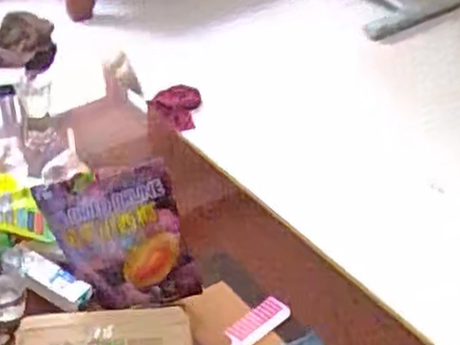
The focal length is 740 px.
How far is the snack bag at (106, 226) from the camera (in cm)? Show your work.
Endpoints: (99, 169), (142, 308)
True span ≈ 25.8 cm
Span in pixels = √((142 - 99)² + (308 - 169)²) = 145 px
Depth = focal length · true span / span in pixels = 740 · 25.8 / 145 = 131.7 cm
